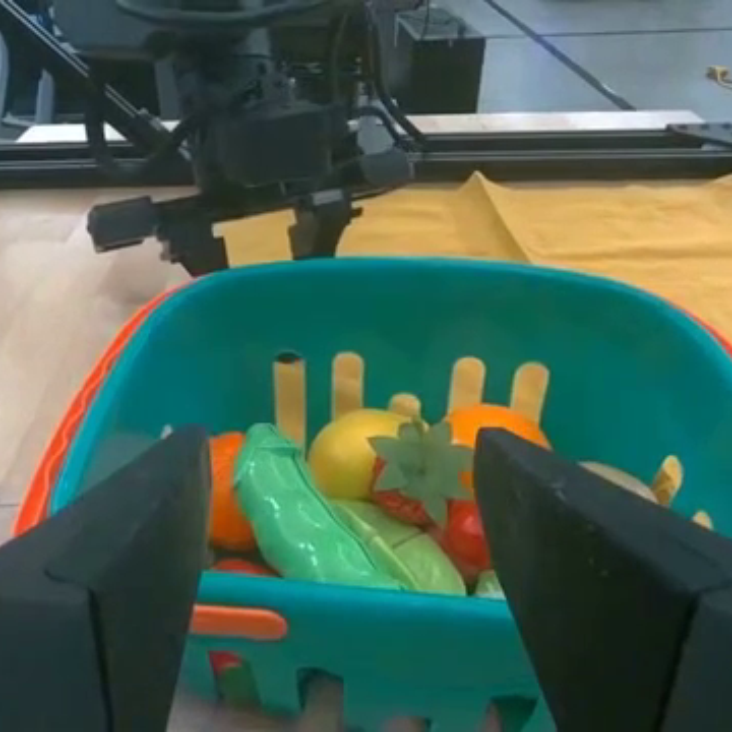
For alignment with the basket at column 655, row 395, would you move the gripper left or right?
right

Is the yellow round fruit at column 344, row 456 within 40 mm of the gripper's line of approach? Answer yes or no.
no

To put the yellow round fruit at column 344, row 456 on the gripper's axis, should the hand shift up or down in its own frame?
down

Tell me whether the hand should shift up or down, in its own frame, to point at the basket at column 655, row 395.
down

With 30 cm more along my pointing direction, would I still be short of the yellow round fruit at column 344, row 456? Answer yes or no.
no

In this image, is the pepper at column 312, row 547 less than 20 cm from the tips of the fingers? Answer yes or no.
yes

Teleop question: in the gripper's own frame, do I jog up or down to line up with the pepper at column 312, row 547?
down

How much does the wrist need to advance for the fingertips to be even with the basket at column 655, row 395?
5.4 in

